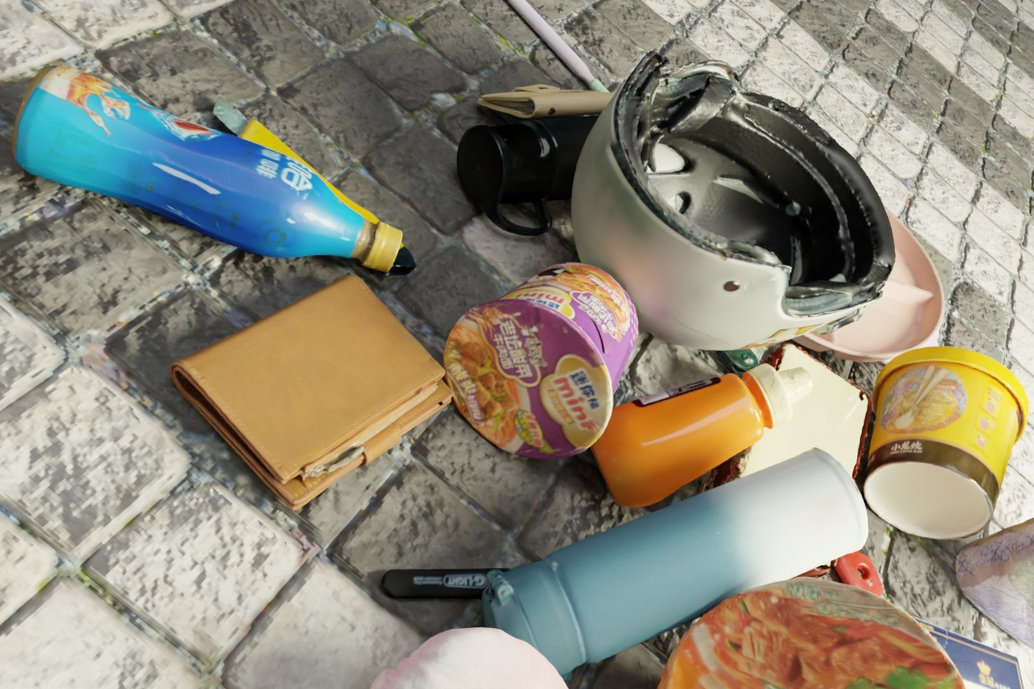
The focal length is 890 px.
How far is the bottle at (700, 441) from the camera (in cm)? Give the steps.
Opposite edges: (600, 472), (805, 370)
Real size parallel to the image plane ≈ 14.9 cm
Size in pixels = √((805 − 600)² + (472 − 370)²) = 229 px
Depth = focal length × real size ÷ size in pixels = 890 × 14.9 ÷ 229 = 57.9 cm
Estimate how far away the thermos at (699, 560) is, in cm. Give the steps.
Opposite edges: (488, 626), (857, 485)
Real size parallel to the image plane ≈ 22.1 cm
Size in pixels = √((857 − 488)² + (626 − 485)²) = 395 px
Depth = focal length × real size ÷ size in pixels = 890 × 22.1 ÷ 395 = 49.8 cm
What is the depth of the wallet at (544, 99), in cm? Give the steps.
Opposite edges: (477, 102), (612, 94)
Real size parallel to the image plane ≈ 11.6 cm
Size in pixels = √((612 − 477)² + (102 − 94)²) = 135 px
Depth = focal length × real size ÷ size in pixels = 890 × 11.6 ÷ 135 = 76.5 cm
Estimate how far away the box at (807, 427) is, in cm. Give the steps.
Opposite edges: (711, 473), (858, 471)
Real size parallel to the image plane ≈ 10.3 cm
Size in pixels = √((858 − 711)² + (473 − 471)²) = 147 px
Depth = focal length × real size ÷ size in pixels = 890 × 10.3 ÷ 147 = 62.4 cm
